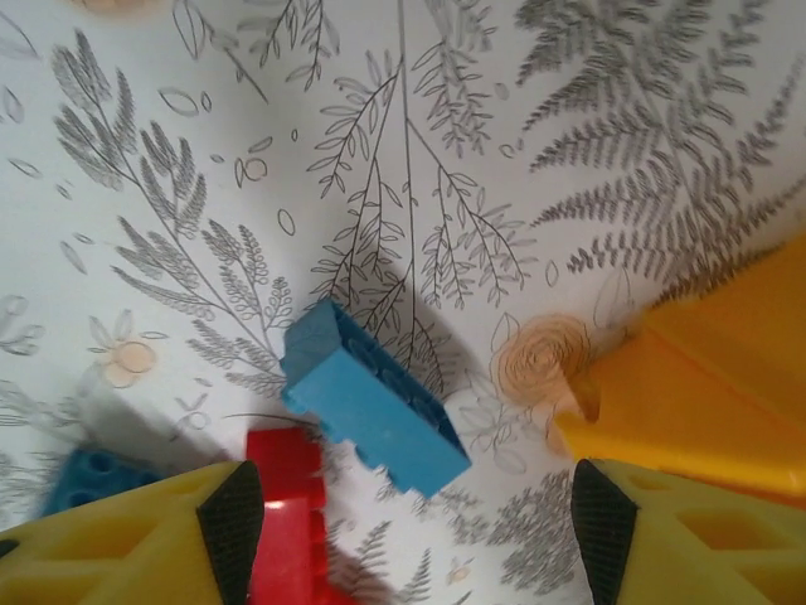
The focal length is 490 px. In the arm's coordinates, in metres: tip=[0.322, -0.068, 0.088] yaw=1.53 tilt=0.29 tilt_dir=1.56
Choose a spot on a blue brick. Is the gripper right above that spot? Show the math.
Blue brick: pixel (372, 403)
Where the gripper would land: (368, 365)
Error right in the picture: about -0.001 m
Error up in the picture: about -0.012 m
Picture right, in the arm's axes = (cos(yaw), sin(yaw)) = (cos(1.53), sin(1.53)) = (0.041, 0.999)
Picture up, in the arm's axes = (-sin(yaw), cos(yaw)) = (-0.999, 0.041)
Move = error right * picture right + error up * picture up = -0.001 * (0.041, 0.999) + (-0.012) * (-0.999, 0.041) = (0.012, -0.001) m
Goal = tip + move = (0.322, -0.068) + (0.012, -0.001) = (0.334, -0.069) m
Distance to move = sqrt(0.012^2 + (-0.001)^2) = 0.012 m
Lined up (within 0.02 m)? 0.012 < 0.02, so yes
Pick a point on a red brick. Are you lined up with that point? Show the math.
Red brick: pixel (287, 517)
Where the gripper would land: (368, 365)
Error right in the picture: about -0.028 m
Error up in the picture: about -0.048 m
Picture right, in the arm's axes = (cos(yaw), sin(yaw)) = (cos(1.53), sin(1.53)) = (0.041, 0.999)
Picture up, in the arm's axes = (-sin(yaw), cos(yaw)) = (-0.999, 0.041)
Move = error right * picture right + error up * picture up = -0.028 * (0.041, 0.999) + (-0.048) * (-0.999, 0.041) = (0.047, -0.030) m
Goal = tip + move = (0.322, -0.068) + (0.047, -0.030) = (0.369, -0.098) m
Distance to move = sqrt(0.047^2 + (-0.030)^2) = 0.056 m
Lined up (within 0.02 m)? 0.056 >= 0.02, so no
